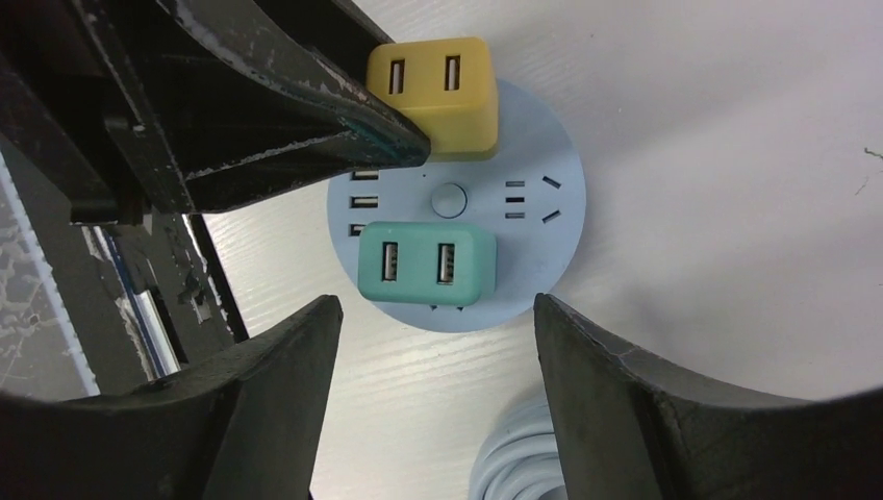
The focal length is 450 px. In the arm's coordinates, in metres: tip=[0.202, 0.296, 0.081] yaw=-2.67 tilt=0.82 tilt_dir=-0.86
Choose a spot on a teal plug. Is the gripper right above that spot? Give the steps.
Teal plug: pixel (427, 260)
Going straight down, the gripper lands at: (434, 302)
Gap right in the image ≈ 0.001 m
Gap up in the image ≈ 0.014 m
Image right, in the arm's axes = (cos(yaw), sin(yaw)) = (cos(-2.67), sin(-2.67)) = (-0.891, -0.454)
Image up, in the arm's axes = (-sin(yaw), cos(yaw)) = (0.454, -0.891)
Move = gap right × image right + gap up × image up = 0.001 × (-0.891, -0.454) + 0.014 × (0.454, -0.891) = (0.005, -0.013) m
Goal = tip + move = (0.202, 0.296) + (0.005, -0.013) = (0.207, 0.283) m
Distance to move = √(0.005² + (-0.013)²) = 0.014 m
Lined up (within 0.02 m)? 0.014 < 0.02, so yes
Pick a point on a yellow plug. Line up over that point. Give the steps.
Yellow plug: pixel (430, 77)
Going straight down, the gripper lands at: (434, 302)
Gap right in the image ≈ -0.001 m
Gap up in the image ≈ 0.071 m
Image right, in the arm's axes = (cos(yaw), sin(yaw)) = (cos(-2.67), sin(-2.67)) = (-0.891, -0.454)
Image up, in the arm's axes = (-sin(yaw), cos(yaw)) = (0.454, -0.891)
Move = gap right × image right + gap up × image up = -0.001 × (-0.891, -0.454) + 0.071 × (0.454, -0.891) = (0.033, -0.063) m
Goal = tip + move = (0.202, 0.296) + (0.033, -0.063) = (0.235, 0.233) m
Distance to move = √(0.033² + (-0.063)²) = 0.071 m
Lined up before moving (within 0.02 m)? 0.071 ≥ 0.02, so no
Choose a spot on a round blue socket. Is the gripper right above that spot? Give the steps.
Round blue socket: pixel (449, 195)
Going straight down, the gripper lands at: (434, 302)
Gap right in the image ≈ -0.005 m, ignoring height (the point only appears right of the landing spot because of the viewpoint)
Gap up in the image ≈ 0.036 m
Image right, in the arm's axes = (cos(yaw), sin(yaw)) = (cos(-2.67), sin(-2.67)) = (-0.891, -0.454)
Image up, in the arm's axes = (-sin(yaw), cos(yaw)) = (0.454, -0.891)
Move = gap right × image right + gap up × image up = -0.005 × (-0.891, -0.454) + 0.036 × (0.454, -0.891) = (0.021, -0.030) m
Goal = tip + move = (0.202, 0.296) + (0.021, -0.030) = (0.223, 0.266) m
Distance to move = √(0.021² + (-0.030)²) = 0.037 m
Lined up (within 0.02 m)? 0.037 ≥ 0.02, so no
